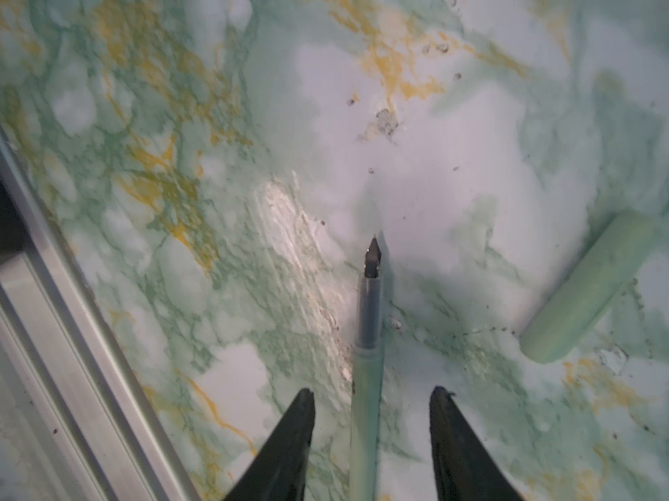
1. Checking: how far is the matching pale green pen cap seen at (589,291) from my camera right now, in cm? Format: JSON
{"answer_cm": 8.5}
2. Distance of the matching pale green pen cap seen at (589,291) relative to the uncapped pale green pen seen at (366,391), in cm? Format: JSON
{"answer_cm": 8.7}
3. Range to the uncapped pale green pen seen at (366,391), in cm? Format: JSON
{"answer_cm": 11.2}
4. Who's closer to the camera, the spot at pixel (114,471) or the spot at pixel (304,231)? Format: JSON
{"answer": "spot at pixel (304,231)"}
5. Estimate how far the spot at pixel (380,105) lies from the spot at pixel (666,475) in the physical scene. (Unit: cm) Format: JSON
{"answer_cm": 17.9}
